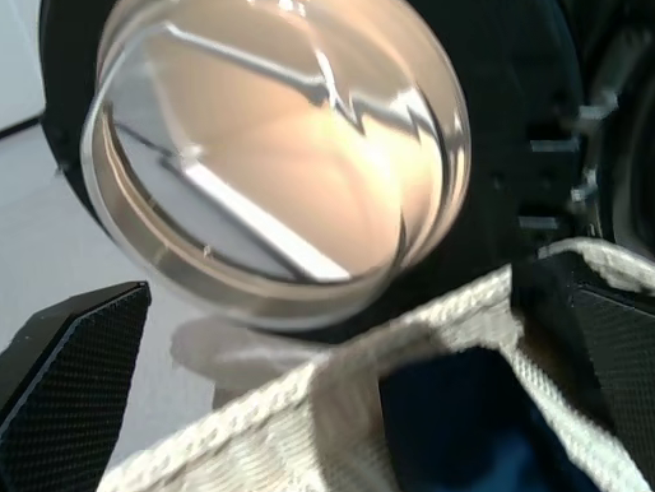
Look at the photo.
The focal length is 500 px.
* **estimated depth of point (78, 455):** 7.6 cm
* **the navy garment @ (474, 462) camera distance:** 27.2 cm
